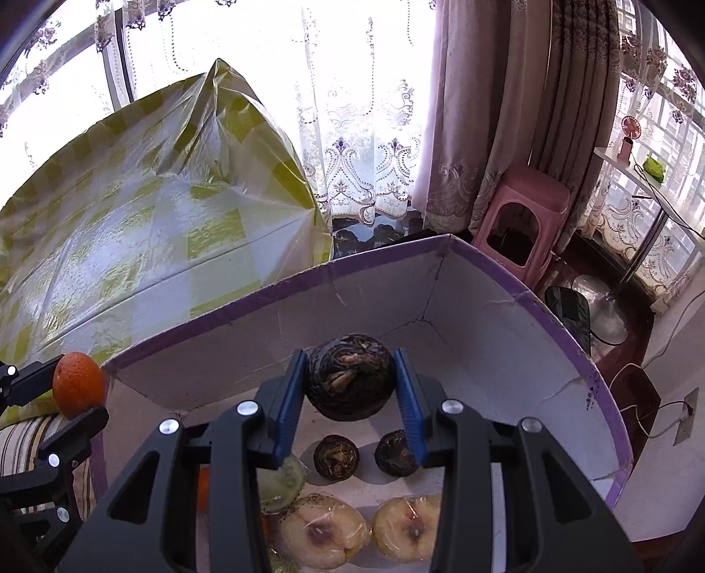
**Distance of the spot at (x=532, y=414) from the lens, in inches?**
6.9in

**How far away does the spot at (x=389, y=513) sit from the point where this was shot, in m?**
0.147m

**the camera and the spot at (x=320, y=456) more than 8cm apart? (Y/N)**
Y

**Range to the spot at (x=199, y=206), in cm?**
26.1cm

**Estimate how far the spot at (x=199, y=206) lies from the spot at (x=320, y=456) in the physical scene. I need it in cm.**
27.9cm

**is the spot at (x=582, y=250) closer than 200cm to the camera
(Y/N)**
Y

